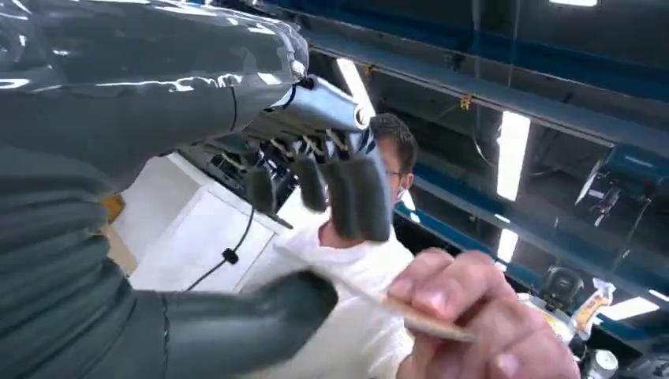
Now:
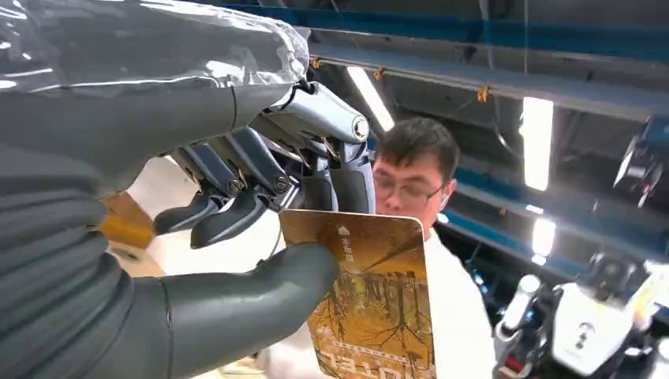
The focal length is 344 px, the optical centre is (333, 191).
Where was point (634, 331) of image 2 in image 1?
[576, 340]
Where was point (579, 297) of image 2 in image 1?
[530, 307]
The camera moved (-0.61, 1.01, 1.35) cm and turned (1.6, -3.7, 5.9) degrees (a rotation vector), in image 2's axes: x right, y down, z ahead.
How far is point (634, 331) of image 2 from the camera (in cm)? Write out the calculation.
Match in image 1: (576, 340)
Lens distortion: small
Corrected for the turn = (576, 340) rotated by (-1.6, 3.7, -5.9) degrees = (630, 331)
Disparity in x = 630 − 634 = -4 px, too small to triangulate
Depth by eye ≈ 153.0 cm
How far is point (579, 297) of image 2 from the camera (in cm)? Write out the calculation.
Match in image 1: (530, 307)
Lens distortion: small
Corrected for the turn = (530, 307) rotated by (-1.6, 3.7, -5.9) degrees = (575, 300)
Disparity in x = 575 − 579 = -4 px, too small to triangulate
Depth by eye ≈ 163.2 cm
